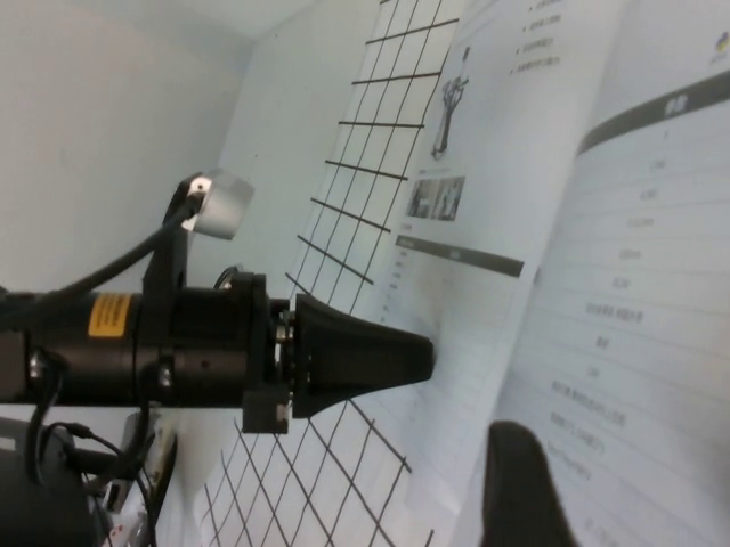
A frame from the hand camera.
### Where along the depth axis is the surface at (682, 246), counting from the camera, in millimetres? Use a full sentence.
The distance between the lens and the surface at (682, 246) is 241 millimetres.

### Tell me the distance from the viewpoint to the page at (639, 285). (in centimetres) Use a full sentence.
Seen from the camera, the page at (639, 285) lies at a depth of 25.7 centimetres.

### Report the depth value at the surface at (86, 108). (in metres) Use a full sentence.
The depth of the surface at (86, 108) is 1.088 metres.

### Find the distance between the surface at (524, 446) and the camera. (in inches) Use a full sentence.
The z-distance from the camera to the surface at (524, 446) is 4.1 inches.

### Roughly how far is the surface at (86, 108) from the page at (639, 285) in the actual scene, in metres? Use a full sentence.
Between the surface at (86, 108) and the page at (639, 285), the distance is 1.026 metres.

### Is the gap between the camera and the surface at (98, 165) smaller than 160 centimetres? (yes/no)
yes

